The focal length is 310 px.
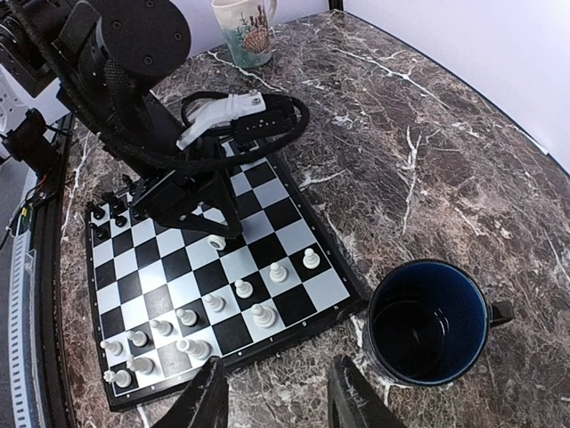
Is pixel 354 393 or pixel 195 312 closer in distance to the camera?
pixel 354 393

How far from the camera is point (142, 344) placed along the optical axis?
0.268m

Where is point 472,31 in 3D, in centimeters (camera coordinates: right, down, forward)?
(32.4, -30.3, 37.2)

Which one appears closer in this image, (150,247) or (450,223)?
(450,223)

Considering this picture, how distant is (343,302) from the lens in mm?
261

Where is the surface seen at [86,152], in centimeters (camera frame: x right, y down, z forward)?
(-36.2, -11.8, 49.7)

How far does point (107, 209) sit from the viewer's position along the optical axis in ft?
1.245

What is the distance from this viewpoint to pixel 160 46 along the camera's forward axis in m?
0.143

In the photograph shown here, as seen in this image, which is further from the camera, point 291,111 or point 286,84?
point 286,84

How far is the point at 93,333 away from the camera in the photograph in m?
0.299

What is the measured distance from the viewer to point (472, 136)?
14.07 inches

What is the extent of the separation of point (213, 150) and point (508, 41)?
0.459 metres

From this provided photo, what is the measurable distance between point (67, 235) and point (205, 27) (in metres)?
0.546

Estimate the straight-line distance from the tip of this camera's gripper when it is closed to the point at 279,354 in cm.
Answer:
18.4

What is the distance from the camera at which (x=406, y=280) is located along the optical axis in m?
0.219

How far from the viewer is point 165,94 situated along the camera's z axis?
54.5 cm

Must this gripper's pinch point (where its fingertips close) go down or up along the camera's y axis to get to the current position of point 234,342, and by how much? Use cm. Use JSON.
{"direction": "down", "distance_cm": 6.3}

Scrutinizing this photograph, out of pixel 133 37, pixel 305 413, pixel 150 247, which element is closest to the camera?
pixel 133 37

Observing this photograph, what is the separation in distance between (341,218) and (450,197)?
0.438 ft

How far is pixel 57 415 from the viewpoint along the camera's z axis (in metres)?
0.243

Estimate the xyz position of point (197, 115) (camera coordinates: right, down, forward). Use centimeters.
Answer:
(-6.5, -8.1, 23.5)

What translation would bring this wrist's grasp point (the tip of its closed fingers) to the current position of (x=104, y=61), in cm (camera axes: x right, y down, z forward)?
(-9.2, -13.3, 3.7)

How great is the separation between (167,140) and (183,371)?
0.670 ft

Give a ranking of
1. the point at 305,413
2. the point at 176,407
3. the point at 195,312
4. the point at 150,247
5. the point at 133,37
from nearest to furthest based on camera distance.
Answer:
1. the point at 176,407
2. the point at 133,37
3. the point at 305,413
4. the point at 195,312
5. the point at 150,247

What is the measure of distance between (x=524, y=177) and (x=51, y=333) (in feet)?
2.143

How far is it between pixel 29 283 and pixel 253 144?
397mm

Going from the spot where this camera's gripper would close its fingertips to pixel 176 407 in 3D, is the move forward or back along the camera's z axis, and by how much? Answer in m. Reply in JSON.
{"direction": "back", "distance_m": 0.031}
